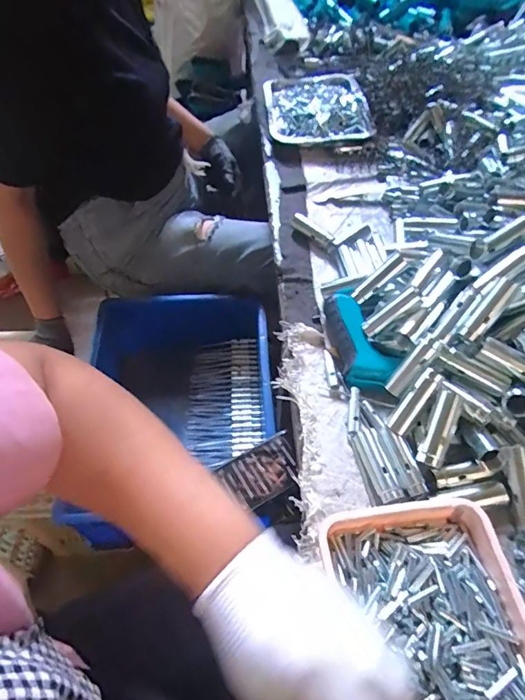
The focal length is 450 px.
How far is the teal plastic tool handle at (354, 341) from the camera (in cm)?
50.3
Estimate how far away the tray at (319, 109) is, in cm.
85.3
